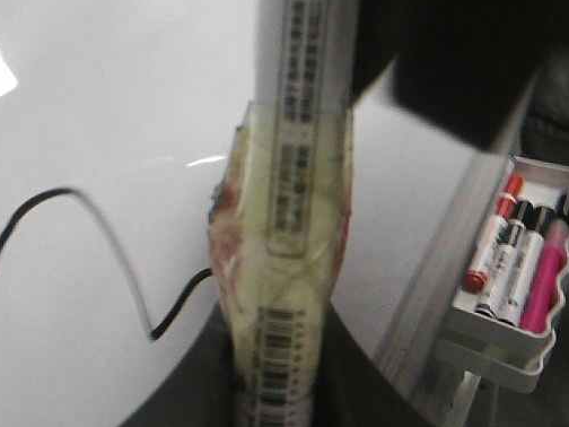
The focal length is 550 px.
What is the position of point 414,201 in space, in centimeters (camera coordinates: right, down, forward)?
(6.2, -0.6, 26.8)

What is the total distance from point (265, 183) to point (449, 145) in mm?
235

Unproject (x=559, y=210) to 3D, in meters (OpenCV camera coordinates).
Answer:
(0.231, -0.003, 0.477)

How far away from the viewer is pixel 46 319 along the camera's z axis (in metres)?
0.172

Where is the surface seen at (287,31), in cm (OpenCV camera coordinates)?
(0.0, -2.6, 7.7)

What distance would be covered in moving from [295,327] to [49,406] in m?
0.110

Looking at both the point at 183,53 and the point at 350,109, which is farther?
the point at 183,53

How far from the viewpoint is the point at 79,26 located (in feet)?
0.705

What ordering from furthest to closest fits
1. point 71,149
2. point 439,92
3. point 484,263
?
point 484,263 → point 71,149 → point 439,92

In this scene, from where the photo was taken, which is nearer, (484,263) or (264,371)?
(264,371)

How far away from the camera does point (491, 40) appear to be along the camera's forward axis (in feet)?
0.242

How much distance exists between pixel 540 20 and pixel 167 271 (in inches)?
5.89

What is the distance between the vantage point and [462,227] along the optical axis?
270 millimetres

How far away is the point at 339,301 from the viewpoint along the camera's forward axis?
0.748 feet

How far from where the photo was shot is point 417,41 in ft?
0.234

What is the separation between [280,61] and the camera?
7.7 centimetres

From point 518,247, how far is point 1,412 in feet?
1.299

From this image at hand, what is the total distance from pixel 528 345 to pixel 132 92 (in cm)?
32.7

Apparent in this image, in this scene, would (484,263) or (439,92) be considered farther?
(484,263)

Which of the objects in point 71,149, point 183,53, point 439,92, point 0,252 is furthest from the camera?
point 183,53

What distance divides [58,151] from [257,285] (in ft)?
0.437

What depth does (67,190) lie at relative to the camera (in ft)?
0.620

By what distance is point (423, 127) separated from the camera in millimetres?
291
